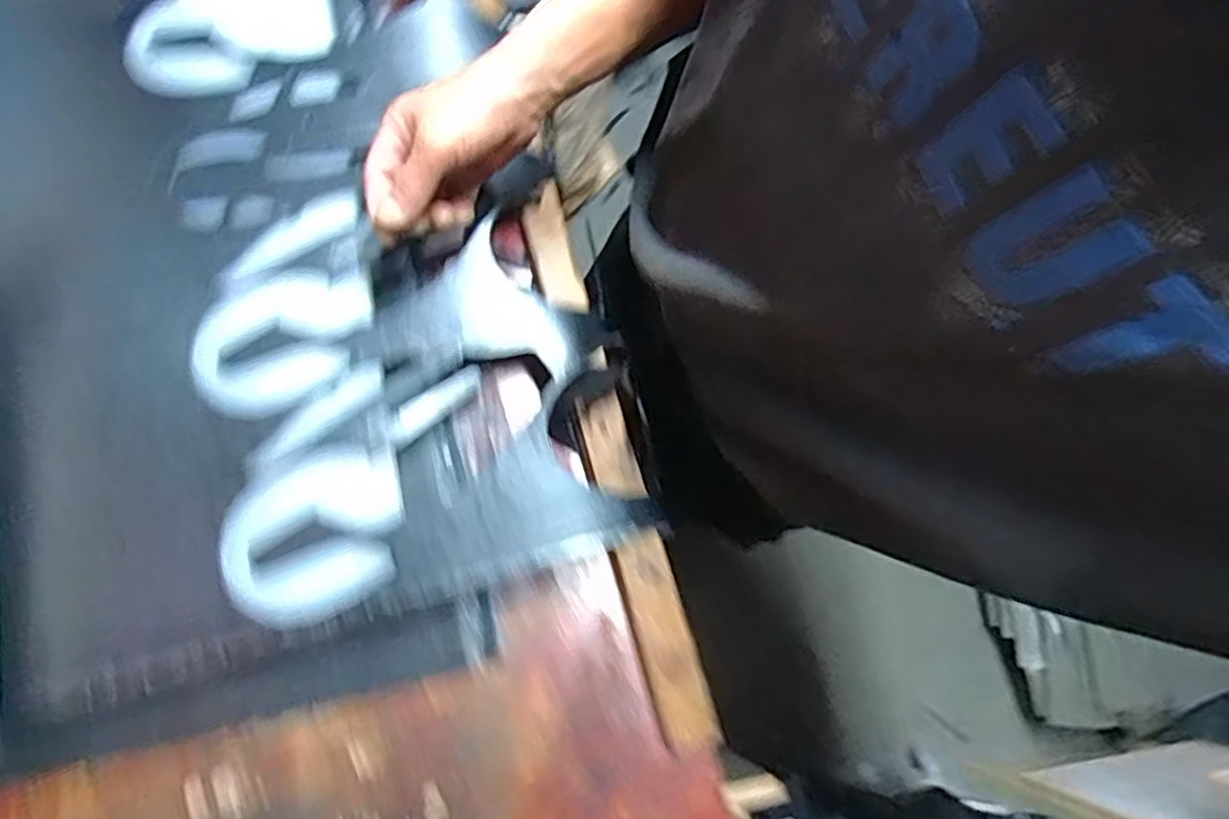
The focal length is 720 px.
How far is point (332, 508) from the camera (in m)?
0.472
